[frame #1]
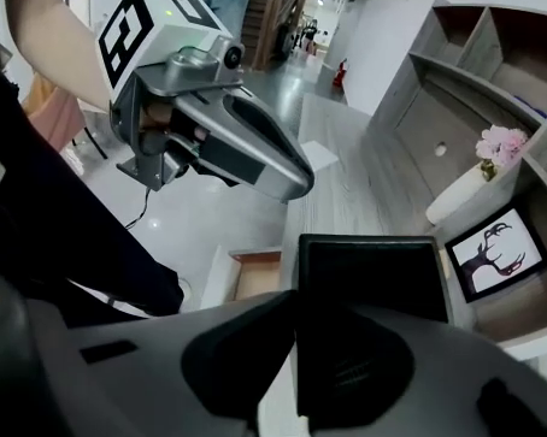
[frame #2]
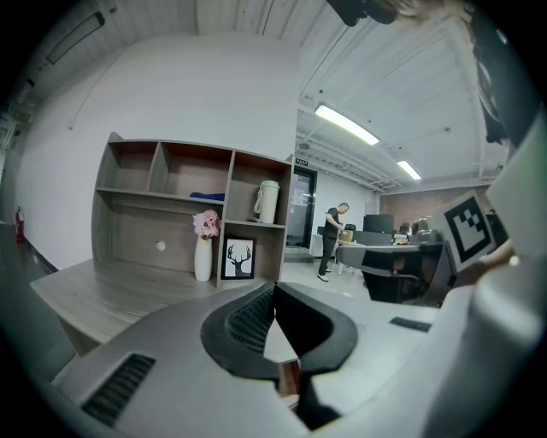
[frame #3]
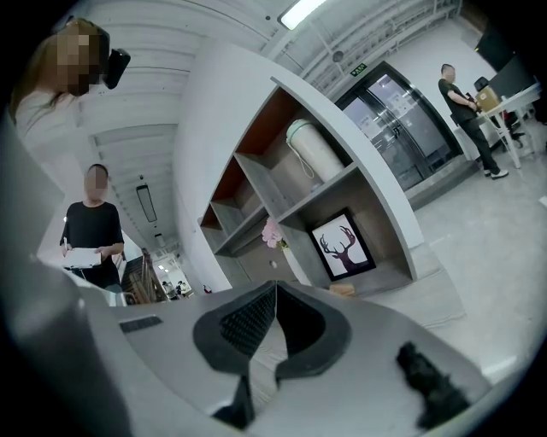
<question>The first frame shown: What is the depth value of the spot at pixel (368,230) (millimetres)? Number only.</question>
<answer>321</answer>
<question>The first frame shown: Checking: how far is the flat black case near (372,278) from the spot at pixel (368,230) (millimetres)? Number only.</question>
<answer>235</answer>
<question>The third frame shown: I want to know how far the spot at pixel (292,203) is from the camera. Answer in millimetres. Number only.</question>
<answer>455</answer>
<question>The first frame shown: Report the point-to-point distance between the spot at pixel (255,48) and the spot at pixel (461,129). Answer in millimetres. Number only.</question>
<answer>2825</answer>
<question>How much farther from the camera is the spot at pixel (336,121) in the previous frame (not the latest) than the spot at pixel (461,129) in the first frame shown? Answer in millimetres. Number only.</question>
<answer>1060</answer>
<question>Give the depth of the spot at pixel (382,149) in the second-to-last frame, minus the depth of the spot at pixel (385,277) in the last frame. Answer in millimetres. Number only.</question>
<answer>1772</answer>
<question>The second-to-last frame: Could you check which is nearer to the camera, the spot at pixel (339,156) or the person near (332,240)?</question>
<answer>person near (332,240)</answer>
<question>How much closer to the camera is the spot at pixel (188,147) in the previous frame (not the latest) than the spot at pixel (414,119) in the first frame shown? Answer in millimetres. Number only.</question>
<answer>117</answer>
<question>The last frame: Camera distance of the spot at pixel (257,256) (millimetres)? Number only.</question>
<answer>707</answer>
